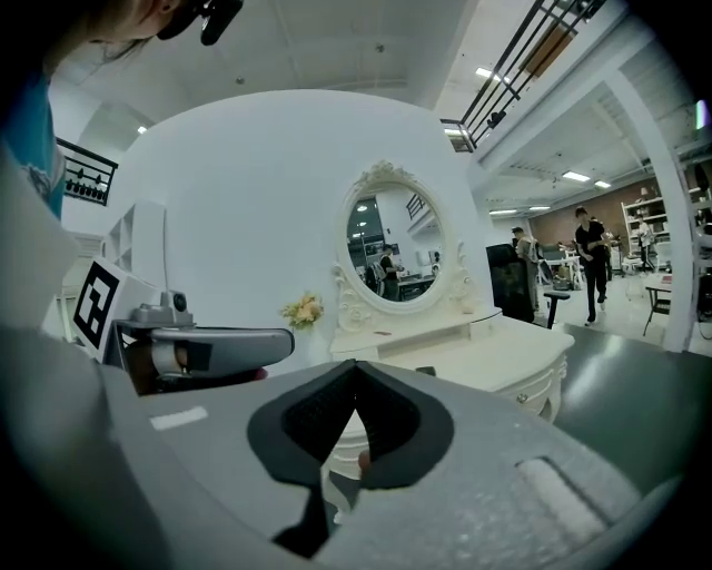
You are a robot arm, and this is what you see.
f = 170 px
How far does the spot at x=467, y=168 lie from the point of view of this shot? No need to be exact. around 2495 millimetres
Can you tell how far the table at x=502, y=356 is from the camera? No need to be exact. around 418 millimetres
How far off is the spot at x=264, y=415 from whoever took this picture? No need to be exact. around 43 millimetres
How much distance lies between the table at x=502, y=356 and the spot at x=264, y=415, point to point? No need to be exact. around 660 millimetres
